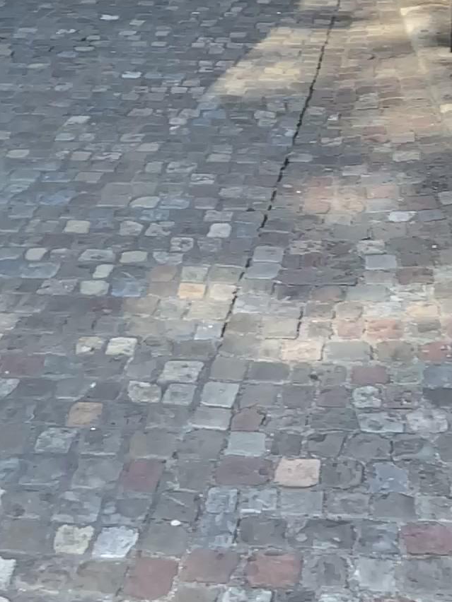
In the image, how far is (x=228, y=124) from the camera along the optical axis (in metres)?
4.39

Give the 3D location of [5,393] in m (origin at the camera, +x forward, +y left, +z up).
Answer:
(2.75, 0.52, -0.22)

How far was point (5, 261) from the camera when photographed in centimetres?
339

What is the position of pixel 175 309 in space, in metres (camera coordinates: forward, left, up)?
(3.10, 0.14, -0.02)

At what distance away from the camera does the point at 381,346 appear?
113 inches

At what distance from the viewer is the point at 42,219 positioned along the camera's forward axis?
366 cm

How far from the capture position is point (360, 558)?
2192 mm

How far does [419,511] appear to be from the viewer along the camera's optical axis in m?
2.30

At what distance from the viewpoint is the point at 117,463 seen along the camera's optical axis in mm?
2497

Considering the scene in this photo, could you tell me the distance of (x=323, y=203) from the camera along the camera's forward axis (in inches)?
145

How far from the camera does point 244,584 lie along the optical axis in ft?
7.04

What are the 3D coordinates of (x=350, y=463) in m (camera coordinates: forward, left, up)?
(2.46, -0.27, -0.34)
